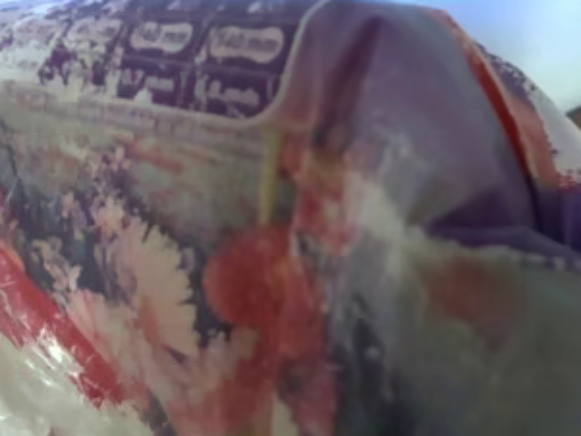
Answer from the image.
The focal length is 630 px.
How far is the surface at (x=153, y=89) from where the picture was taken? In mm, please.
71 millimetres

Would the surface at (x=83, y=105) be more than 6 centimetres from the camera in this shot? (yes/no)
Yes

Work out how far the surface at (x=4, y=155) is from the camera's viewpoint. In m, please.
0.088 metres

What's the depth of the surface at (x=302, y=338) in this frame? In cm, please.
6.3 centimetres

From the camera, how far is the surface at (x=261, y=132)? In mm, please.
64 millimetres

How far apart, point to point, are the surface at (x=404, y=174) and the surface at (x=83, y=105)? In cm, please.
4.1 centimetres

